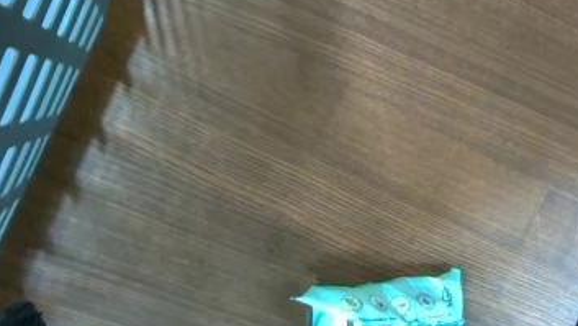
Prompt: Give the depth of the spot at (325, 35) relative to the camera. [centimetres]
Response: 33.9cm

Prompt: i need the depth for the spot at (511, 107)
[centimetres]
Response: 35.9cm

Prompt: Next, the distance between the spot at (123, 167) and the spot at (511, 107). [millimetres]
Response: 259mm

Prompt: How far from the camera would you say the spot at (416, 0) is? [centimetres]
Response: 34.4cm

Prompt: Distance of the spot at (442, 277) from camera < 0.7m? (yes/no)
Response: Yes

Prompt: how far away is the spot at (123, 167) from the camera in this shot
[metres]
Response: 0.330m

